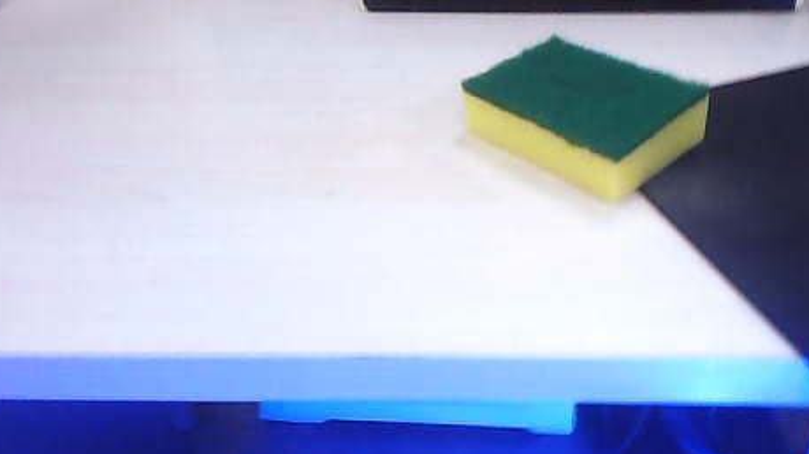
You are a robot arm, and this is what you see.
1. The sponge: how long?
approximately 112 millimetres
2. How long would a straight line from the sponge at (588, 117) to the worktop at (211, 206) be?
approximately 176 millimetres
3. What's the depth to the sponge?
approximately 368 millimetres
